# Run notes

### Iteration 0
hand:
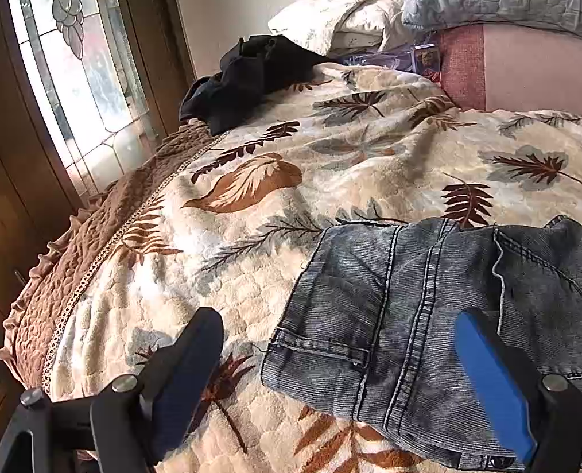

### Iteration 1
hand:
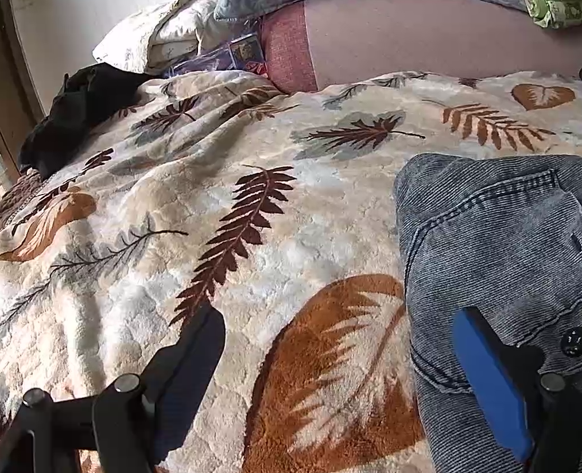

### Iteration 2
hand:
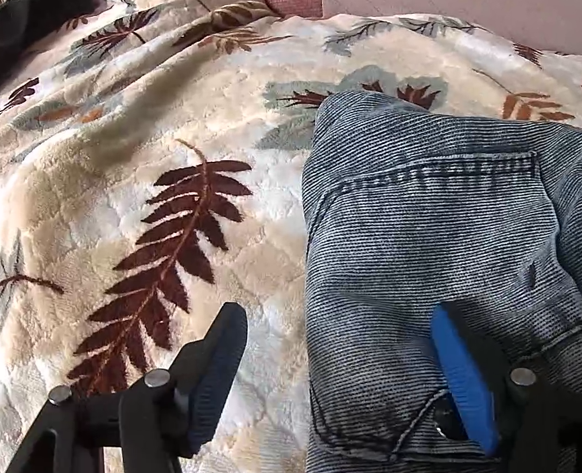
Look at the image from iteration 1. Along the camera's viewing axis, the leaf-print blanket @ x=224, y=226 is 30.7 centimeters out.
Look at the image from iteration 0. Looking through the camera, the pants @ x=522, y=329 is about 18.7 centimeters away.
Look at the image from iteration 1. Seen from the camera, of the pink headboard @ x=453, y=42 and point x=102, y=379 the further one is the pink headboard @ x=453, y=42.
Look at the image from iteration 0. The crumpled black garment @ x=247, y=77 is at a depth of 69.0 centimeters.
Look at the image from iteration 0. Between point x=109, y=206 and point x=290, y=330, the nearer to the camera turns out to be point x=290, y=330.
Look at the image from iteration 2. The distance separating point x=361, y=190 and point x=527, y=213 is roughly 6.6 centimeters.
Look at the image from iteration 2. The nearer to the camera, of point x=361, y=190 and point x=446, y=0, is point x=361, y=190.
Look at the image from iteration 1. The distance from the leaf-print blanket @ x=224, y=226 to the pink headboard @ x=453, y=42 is 54.9 centimeters.
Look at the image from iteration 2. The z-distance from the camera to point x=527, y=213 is 11.2 centimeters.
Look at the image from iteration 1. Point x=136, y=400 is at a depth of 7.2 centimeters.
